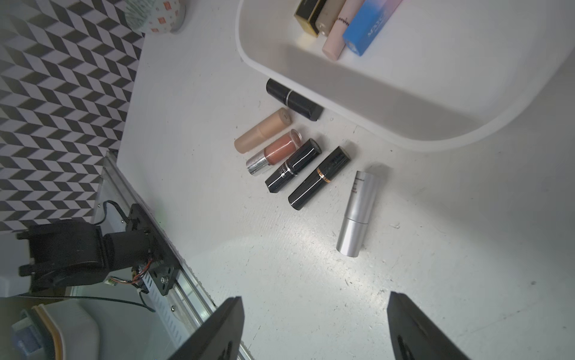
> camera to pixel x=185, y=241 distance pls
34.1 centimetres
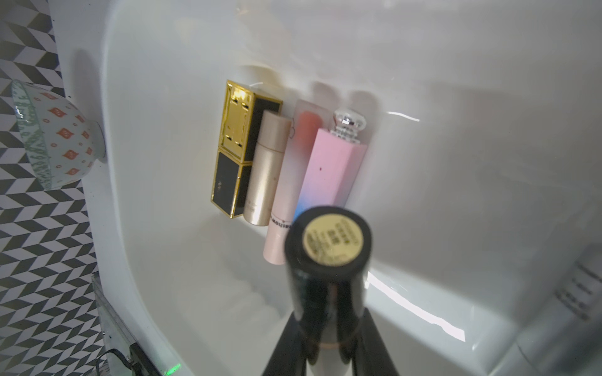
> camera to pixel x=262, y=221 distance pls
13.5 centimetres
